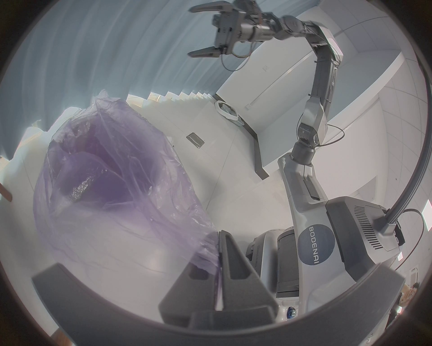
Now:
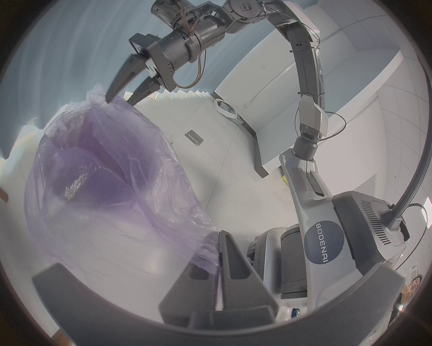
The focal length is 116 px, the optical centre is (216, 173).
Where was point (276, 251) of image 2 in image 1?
[273, 252]
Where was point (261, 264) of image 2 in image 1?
[258, 264]
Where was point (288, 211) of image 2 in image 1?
[288, 213]
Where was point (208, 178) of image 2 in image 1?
[208, 180]
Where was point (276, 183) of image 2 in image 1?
[277, 184]
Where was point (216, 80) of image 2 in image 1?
[218, 81]
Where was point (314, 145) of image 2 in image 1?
[311, 150]
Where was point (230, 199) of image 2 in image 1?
[230, 201]
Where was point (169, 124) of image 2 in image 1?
[171, 126]
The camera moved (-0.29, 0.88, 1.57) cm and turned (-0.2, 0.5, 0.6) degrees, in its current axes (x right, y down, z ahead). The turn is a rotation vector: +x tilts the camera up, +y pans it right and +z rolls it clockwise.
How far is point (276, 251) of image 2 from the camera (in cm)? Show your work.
Same point in image 1: (273, 252)
Lens distortion: too large to triangulate
Depth by eye ≈ 30.3 cm
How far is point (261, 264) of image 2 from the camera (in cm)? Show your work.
Same point in image 1: (258, 264)
Lens distortion: too large to triangulate
Depth by eye ≈ 28.3 cm
